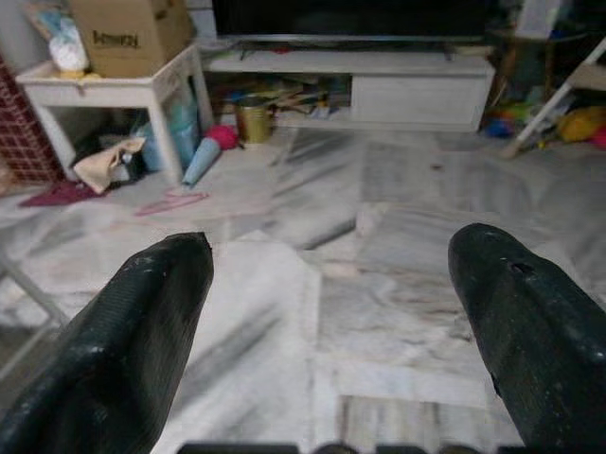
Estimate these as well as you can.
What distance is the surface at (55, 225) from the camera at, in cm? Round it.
approx. 128 cm

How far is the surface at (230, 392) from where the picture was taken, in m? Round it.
approx. 0.84 m

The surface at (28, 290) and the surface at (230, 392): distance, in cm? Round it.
approx. 45 cm

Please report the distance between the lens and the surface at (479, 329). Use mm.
approx. 87 mm

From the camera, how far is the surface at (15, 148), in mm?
approx. 1355 mm

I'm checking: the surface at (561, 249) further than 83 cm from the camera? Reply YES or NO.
YES

